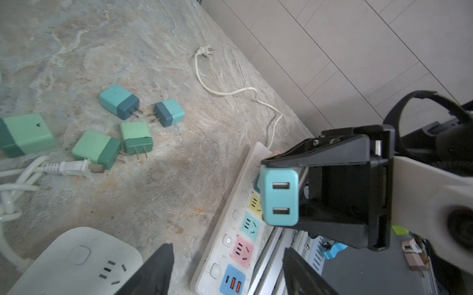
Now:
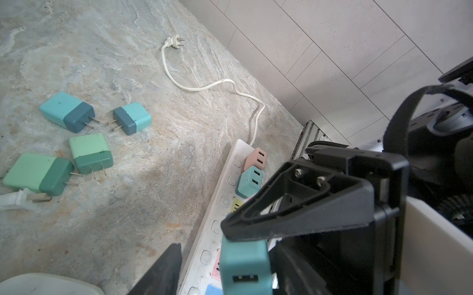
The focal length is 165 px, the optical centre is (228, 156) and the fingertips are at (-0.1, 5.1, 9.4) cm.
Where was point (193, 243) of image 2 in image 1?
[214, 227]
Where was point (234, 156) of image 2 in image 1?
[254, 156]
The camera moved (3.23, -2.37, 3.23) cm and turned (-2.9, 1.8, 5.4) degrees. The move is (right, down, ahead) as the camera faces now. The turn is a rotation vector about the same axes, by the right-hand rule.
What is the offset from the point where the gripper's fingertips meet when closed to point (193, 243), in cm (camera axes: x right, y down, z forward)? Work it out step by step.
Same point in image 1: (214, 227)
Lens distortion: small
With the camera's turn undone = (214, 227) rotated by (2.9, -1.8, -5.4) degrees = (215, 219)
Parallax in y = 219 - 243 = -24 px
Pixels from centre = 219 - 156 = 63 px
Depth = (focal length · move down - pixels from centre · move ahead) / parallax = (165 · (-2.37) - 63 · 3.23) / (-24) = (-391.05 - 203.49) / (-24) = -594.54 / (-24) = 24.8 cm
Right of the camera ≈ -5.3 cm
Down from the camera ≈ 12.1 cm
From the fingertips = (right, down, depth) - fingertips = (-5.3, 12.1, 24.8) - (-0.1, 5.1, 9.4) = (-5.2, 7.0, 15.4) cm
Between the fingers? no
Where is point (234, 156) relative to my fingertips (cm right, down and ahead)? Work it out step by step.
Same point in image 1: (254, 156)
Lens distortion: small
With the camera's turn undone = (254, 156) rotated by (2.9, -1.8, -5.4) degrees = (248, 145)
Parallax in x = 248 - 234 = 14 px
Pixels from centre = 248 - 228 = 20 px
Depth = (focal length · move right - pixels from centre · move ahead) / parallax = (165 · 3.23 - 20 · 3.23) / 14 = (532.95 - 64.6) / 14 = 468.35 / 14 = 33.5 cm
Right of the camera = (x - centre x) · depth / focal length = (234 - 228) · 33.5 / 165 = 1.2 cm
Down from the camera = (y - centre y) · depth / focal length = (156 - 156) · 33.5 / 165 = 0.0 cm
From the fingertips = (right, down, depth) - fingertips = (1.2, 0.0, 33.5) - (-0.1, 5.1, 9.4) = (1.3, -5.1, 24.1) cm
Between the fingers? no
